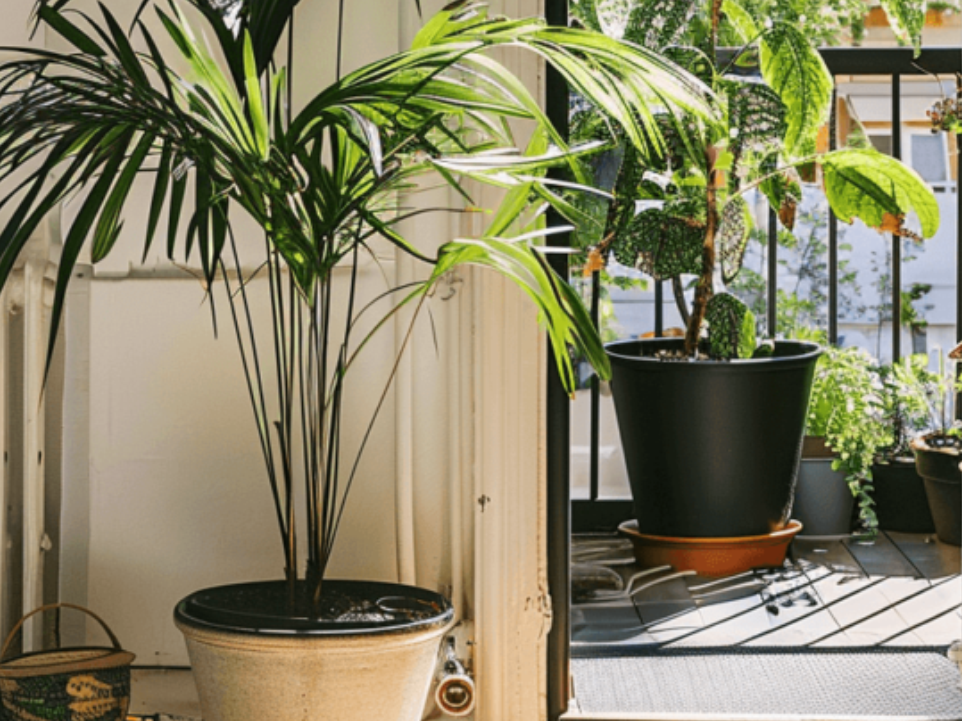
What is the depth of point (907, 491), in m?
3.898
